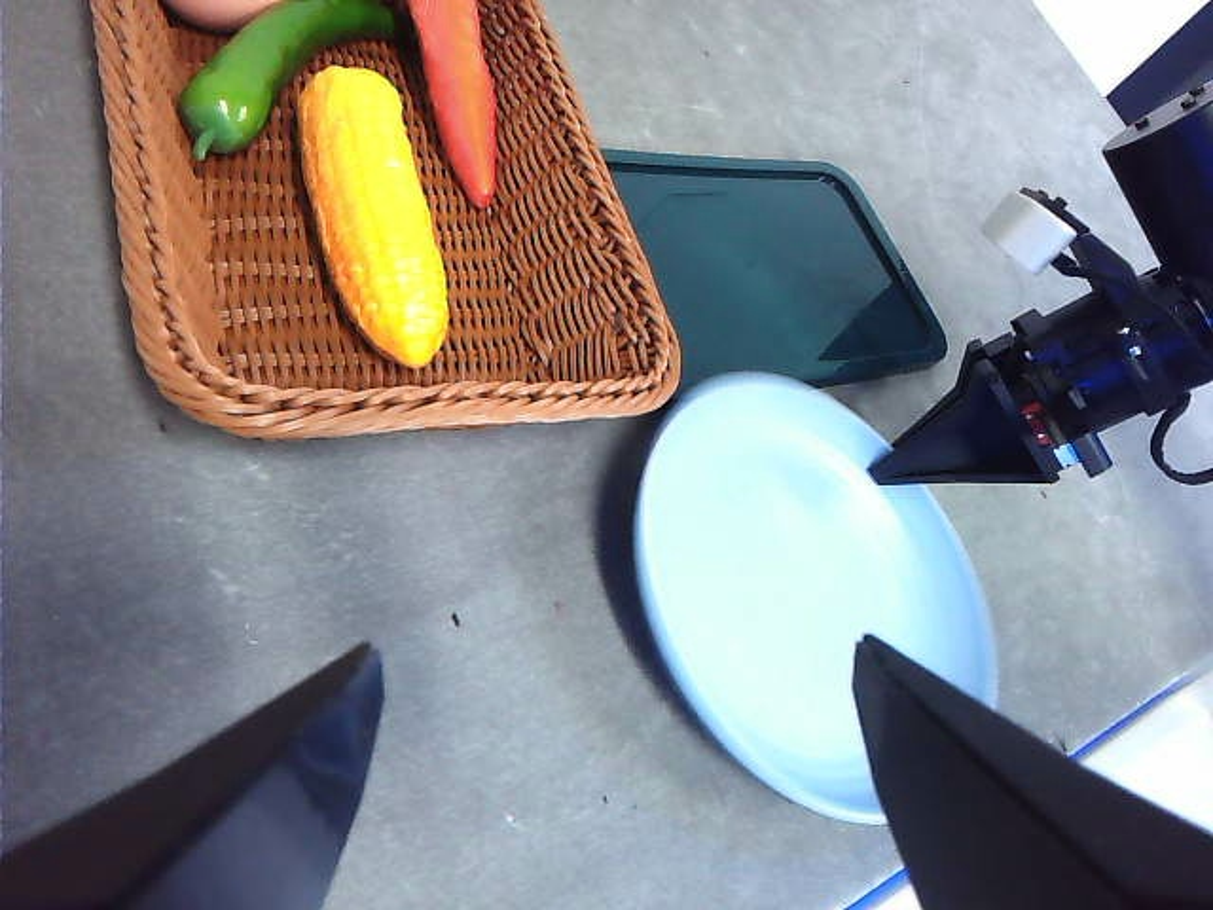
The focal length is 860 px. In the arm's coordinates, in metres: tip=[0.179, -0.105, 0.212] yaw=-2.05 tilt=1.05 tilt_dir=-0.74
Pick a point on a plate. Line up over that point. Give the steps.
Plate: pixel (796, 588)
Where the gripper would land: (361, 898)
Gap right in the image ≈ 0.177 m
Gap up in the image ≈ 0.141 m
Image right, in the arm's axes = (cos(yaw), sin(yaw)) = (cos(-2.05), sin(-2.05)) = (-0.461, -0.887)
Image up, in the arm's axes = (-sin(yaw), cos(yaw)) = (0.887, -0.461)
Move = gap right × image right + gap up × image up = 0.177 × (-0.461, -0.887) + 0.141 × (0.887, -0.461) = (0.043, -0.222) m
Goal = tip + move = (0.179, -0.105) + (0.043, -0.222) = (0.222, -0.327) m
Distance to move = √(0.043² + (-0.222)²) = 0.226 m
Already lined up (within 0.02 m)? 0.226 ≥ 0.02, so no
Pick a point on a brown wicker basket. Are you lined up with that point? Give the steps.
Brown wicker basket: pixel (209, 389)
Where the gripper would land: (361, 898)
Gap right in the image ≈ -0.080 m
Gap up in the image ≈ 0.119 m
Image right, in the arm's axes = (cos(yaw), sin(yaw)) = (cos(-2.05), sin(-2.05)) = (-0.461, -0.887)
Image up, in the arm's axes = (-sin(yaw), cos(yaw)) = (0.887, -0.461)
Move = gap right × image right + gap up × image up = -0.080 × (-0.461, -0.887) + 0.119 × (0.887, -0.461) = (0.142, 0.016) m
Goal = tip + move = (0.179, -0.105) + (0.142, 0.016) = (0.321, -0.089) m
Distance to move = √(0.142² + 0.016²) = 0.143 m
Lined up (within 0.02 m)? 0.143 ≥ 0.02, so no
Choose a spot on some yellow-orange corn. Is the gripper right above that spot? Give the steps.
Yellow-orange corn: pixel (374, 209)
Where the gripper would land: (361, 898)
Gap right in the image ≈ -0.048 m
Gap up in the image ≈ 0.223 m
Image right, in the arm's axes = (cos(yaw), sin(yaw)) = (cos(-2.05), sin(-2.05)) = (-0.461, -0.887)
Image up, in the arm's axes = (-sin(yaw), cos(yaw)) = (0.887, -0.461)
Move = gap right × image right + gap up × image up = -0.048 × (-0.461, -0.887) + 0.223 × (0.887, -0.461) = (0.220, -0.060) m
Goal = tip + move = (0.179, -0.105) + (0.220, -0.060) = (0.399, -0.165) m
Distance to move = √(0.220² + (-0.060)²) = 0.228 m
Lined up (within 0.02 m)? 0.228 ≥ 0.02, so no
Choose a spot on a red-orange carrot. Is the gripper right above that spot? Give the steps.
Red-orange carrot: pixel (455, 93)
Where the gripper would land: (361, 898)
Gap right in the image ≈ -0.026 m, ignoring height (the point only appears right of the landing spot because of the viewpoint)
Gap up in the image ≈ 0.328 m
Image right, in the arm's axes = (cos(yaw), sin(yaw)) = (cos(-2.05), sin(-2.05)) = (-0.461, -0.887)
Image up, in the arm's axes = (-sin(yaw), cos(yaw)) = (0.887, -0.461)
Move = gap right × image right + gap up × image up = -0.026 × (-0.461, -0.887) + 0.328 × (0.887, -0.461) = (0.303, -0.128) m
Goal = tip + move = (0.179, -0.105) + (0.303, -0.128) = (0.482, -0.233) m
Distance to move = √(0.303² + (-0.128)²) = 0.329 m
Lined up (within 0.02 m)? 0.329 ≥ 0.02, so no
